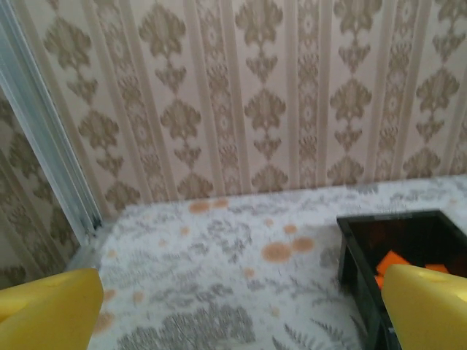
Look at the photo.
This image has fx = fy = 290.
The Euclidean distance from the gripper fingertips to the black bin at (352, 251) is 23.0 cm.
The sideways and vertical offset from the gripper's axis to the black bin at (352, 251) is 11.5 cm to the right and 12.3 cm down.
